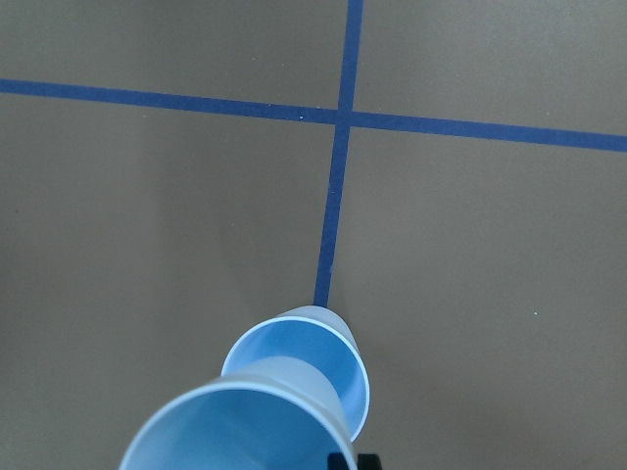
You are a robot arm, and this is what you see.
### distance from camera to the spot at (264, 207)? A rough figure will do.
31 cm

### Please verify whether the lens is less than 20 cm from the spot at (605, 255). Write 1 for yes and 0 for no.
0

### Report the point-to-point distance between the spot at (37, 223) and the spot at (342, 128). A rough figure will do.
23 cm

### Give me the range from the camera to the spot at (342, 128). A rough figure will do.
30 cm

### Say how far the spot at (15, 407) is from the spot at (605, 255). A rough figure will do.
43 cm

### distance camera the spot at (486, 429)
A rough figure will do.
30 cm

### The spot at (183, 216) is how far from the spot at (486, 429)? A rough figure will do.
25 cm

